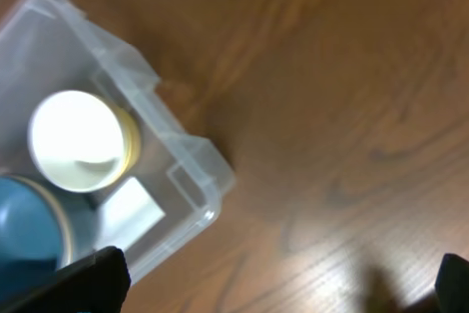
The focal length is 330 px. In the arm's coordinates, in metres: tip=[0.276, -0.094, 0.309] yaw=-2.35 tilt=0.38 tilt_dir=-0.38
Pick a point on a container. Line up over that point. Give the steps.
Container: at (48, 54)
Spot straight below the gripper: (317, 166)
Offset right in the picture ~ -0.297 m
Offset up in the picture ~ 0.127 m
Picture right, in the arm's axes = (cos(yaw), sin(yaw)) = (cos(-2.35), sin(-2.35)) = (-0.703, -0.711)
Picture up, in the arm's axes = (-sin(yaw), cos(yaw)) = (0.711, -0.703)
Move = offset right * picture right + offset up * picture up = -0.297 * (-0.703, -0.711) + 0.127 * (0.711, -0.703) = (0.299, 0.122) m
Target = tip + move = (0.276, -0.094) + (0.299, 0.122) = (0.575, 0.028) m
Distance to move = sqrt(0.299**2 + 0.122**2) = 0.323 m
Lined up before moving (within 0.02 m)? 0.323 >= 0.02, so no
